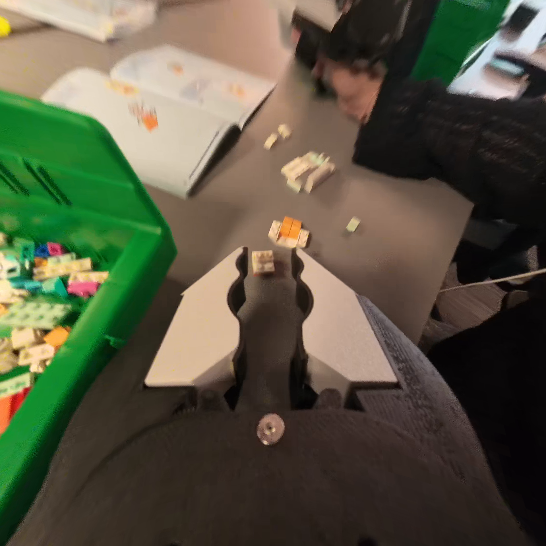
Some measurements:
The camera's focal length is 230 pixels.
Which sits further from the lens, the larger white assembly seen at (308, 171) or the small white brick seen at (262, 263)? the larger white assembly
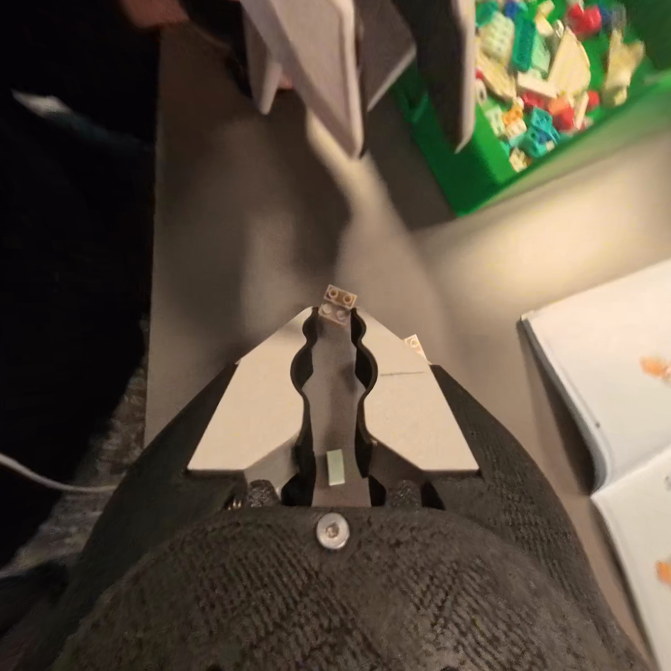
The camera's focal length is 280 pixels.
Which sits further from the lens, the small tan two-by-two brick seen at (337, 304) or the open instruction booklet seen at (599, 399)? the open instruction booklet
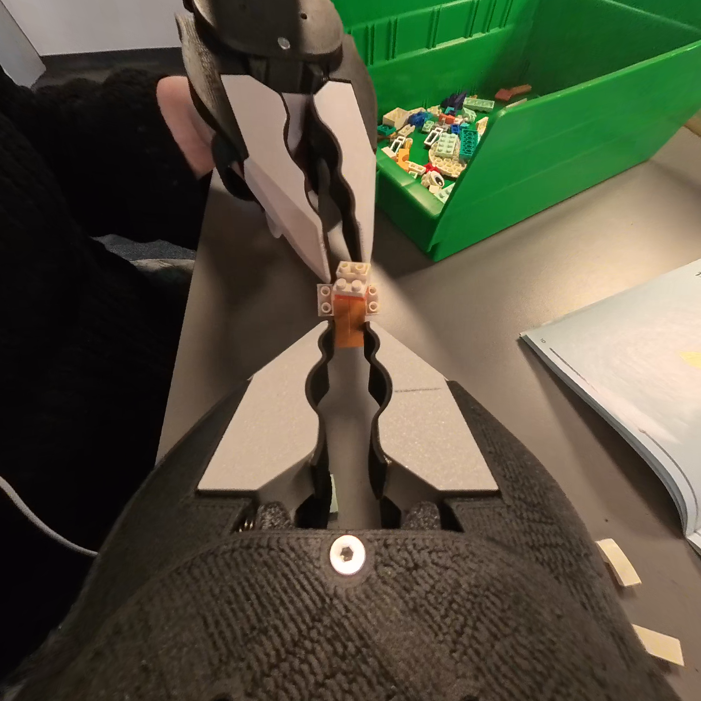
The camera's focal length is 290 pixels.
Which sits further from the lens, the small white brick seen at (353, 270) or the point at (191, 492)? the small white brick seen at (353, 270)
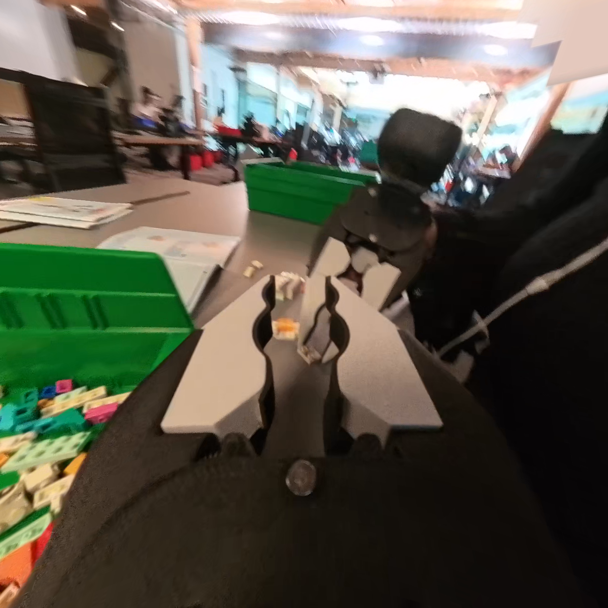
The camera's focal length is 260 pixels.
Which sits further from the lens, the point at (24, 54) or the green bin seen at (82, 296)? the point at (24, 54)
